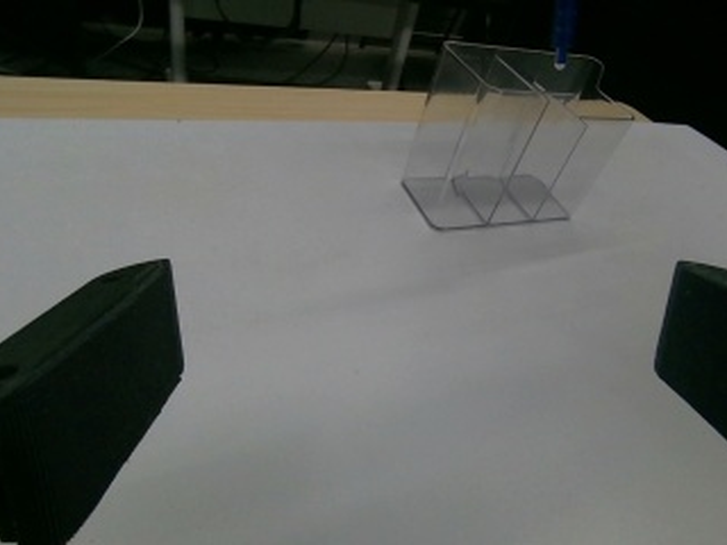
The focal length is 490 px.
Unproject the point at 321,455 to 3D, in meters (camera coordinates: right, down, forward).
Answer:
(-0.017, 0.075, 0.201)

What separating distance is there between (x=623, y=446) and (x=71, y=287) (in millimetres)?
275

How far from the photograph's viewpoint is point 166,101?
40.7 cm

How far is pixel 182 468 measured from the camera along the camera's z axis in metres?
0.186

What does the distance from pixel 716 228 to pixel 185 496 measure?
0.463m

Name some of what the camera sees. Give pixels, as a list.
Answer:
- clear acrylic three-slot holder [507,141]

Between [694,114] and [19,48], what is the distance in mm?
1776

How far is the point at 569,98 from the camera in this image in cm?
33.6

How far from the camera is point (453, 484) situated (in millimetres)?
204

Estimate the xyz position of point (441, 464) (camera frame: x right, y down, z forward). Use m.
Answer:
(0.034, 0.082, 0.209)

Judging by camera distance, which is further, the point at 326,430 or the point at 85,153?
the point at 85,153

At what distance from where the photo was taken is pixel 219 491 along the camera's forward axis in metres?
0.183

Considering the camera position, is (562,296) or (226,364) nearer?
(226,364)

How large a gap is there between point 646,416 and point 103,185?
0.328 m

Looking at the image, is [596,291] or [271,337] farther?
[596,291]

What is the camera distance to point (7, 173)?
28.1cm

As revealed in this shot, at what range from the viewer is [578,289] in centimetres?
31.4

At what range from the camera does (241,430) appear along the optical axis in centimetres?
20.2
